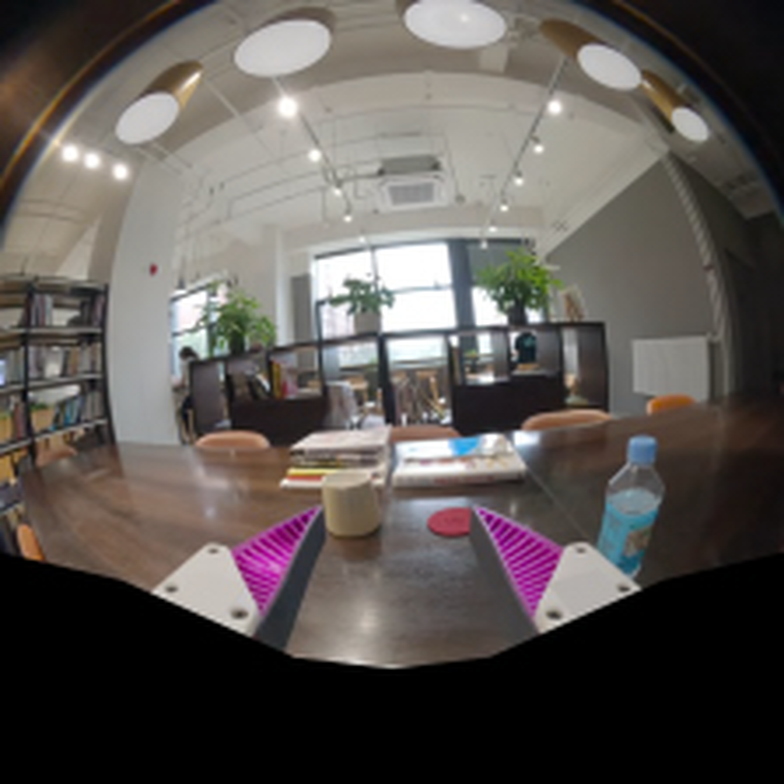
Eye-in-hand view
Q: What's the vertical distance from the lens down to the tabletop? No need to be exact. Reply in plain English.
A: It's 10 in up.
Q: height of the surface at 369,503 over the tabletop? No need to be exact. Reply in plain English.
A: Its height is 2 in.
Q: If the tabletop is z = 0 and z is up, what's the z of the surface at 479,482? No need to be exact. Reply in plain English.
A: Its height is 0 in.
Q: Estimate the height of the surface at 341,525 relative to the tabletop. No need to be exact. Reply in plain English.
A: It's 1 in up.
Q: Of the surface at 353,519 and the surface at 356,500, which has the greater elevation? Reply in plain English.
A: The surface at 356,500 is higher.
